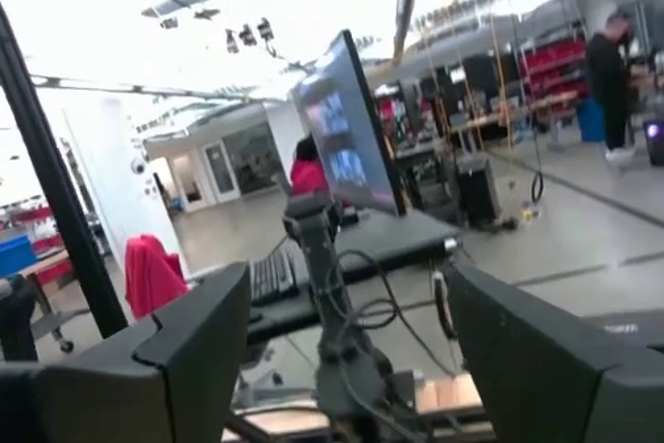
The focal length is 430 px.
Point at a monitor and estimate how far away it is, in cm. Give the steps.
Position in the image: (333, 99)
Edge pixels: (320, 58), (370, 207)
Apparent span = √((370 - 320)² + (207 - 58)²) = 157 px
Physical span ≈ 41.9 cm
Distance = focal length · physical span / apparent span = 430 · 41.9 / 157 = 114.8 cm
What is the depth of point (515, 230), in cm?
379.4
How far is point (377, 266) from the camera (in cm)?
110.1
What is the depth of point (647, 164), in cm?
442.1
